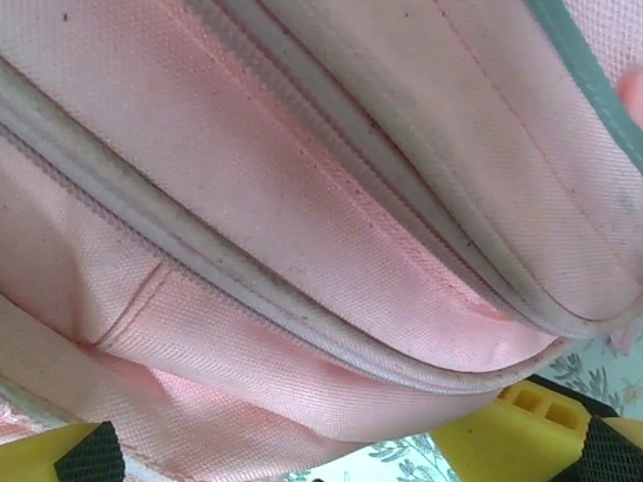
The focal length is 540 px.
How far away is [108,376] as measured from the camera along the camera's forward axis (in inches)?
4.43

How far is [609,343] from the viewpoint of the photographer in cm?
33.7

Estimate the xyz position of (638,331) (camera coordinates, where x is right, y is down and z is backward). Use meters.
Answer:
(0.214, 0.061, -0.351)

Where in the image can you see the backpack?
(313, 165)

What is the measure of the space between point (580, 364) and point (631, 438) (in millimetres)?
278

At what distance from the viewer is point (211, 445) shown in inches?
4.82

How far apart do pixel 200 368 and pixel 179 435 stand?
20mm

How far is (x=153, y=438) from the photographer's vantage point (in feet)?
0.384

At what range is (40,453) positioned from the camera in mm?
80

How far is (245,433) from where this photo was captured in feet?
0.409

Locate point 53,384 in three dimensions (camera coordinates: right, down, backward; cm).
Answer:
(-5.4, 2.9, -10.8)

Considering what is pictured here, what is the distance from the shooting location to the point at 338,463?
0.247 m

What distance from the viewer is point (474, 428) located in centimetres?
18.3

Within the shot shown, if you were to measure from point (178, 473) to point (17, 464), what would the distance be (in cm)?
4.9

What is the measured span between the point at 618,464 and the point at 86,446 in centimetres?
8.3
